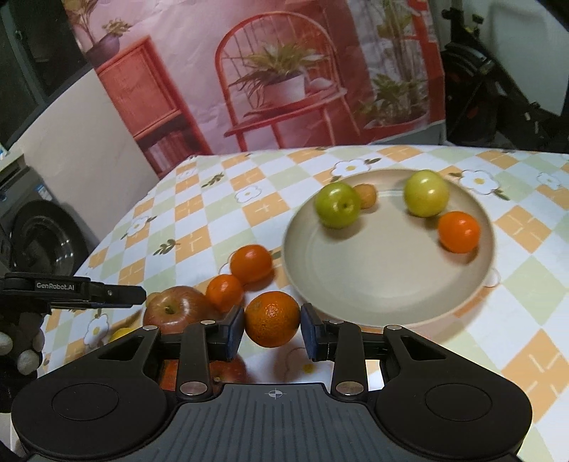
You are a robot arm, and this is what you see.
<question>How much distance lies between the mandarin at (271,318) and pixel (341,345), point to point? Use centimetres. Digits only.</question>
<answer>6.2</answer>
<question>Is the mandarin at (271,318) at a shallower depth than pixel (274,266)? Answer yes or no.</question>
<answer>Yes.</answer>
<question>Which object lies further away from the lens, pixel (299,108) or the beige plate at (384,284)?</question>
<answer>pixel (299,108)</answer>
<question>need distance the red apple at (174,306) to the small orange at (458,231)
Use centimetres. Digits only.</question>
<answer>23.9</answer>
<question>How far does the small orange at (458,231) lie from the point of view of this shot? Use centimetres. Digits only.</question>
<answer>17.7</answer>
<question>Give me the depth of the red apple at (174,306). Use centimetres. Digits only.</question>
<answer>20.0</answer>
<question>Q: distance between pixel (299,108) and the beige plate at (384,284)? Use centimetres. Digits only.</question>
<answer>80.3</answer>
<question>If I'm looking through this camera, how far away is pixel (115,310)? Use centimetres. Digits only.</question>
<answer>31.4</answer>
